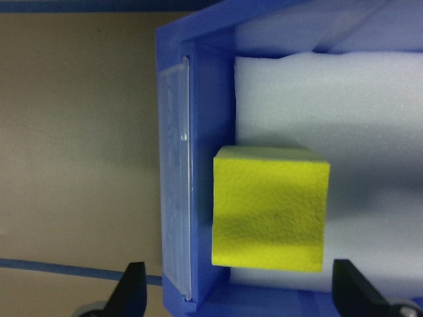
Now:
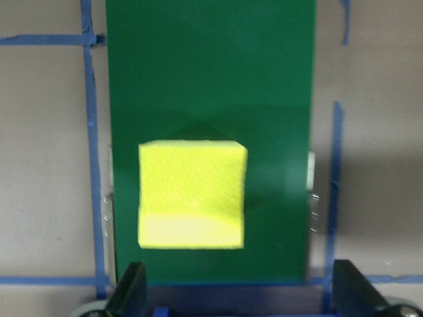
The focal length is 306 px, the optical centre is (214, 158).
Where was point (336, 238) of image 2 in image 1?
out of view
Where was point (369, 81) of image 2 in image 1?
out of view
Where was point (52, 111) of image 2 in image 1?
out of view
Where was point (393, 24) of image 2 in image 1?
out of view
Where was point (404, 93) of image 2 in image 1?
out of view
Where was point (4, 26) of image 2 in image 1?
out of view
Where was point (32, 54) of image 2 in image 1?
out of view
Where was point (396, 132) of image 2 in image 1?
out of view
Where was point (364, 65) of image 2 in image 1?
out of view
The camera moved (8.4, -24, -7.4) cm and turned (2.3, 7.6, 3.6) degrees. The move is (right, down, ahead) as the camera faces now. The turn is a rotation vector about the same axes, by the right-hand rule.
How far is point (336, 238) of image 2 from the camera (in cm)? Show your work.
Same point in image 1: out of view, so can't triangulate
Estimated depth ≈ 30.5 cm
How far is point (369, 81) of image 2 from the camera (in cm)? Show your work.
Same point in image 1: out of view, so can't triangulate
Estimated depth ≈ 28.1 cm
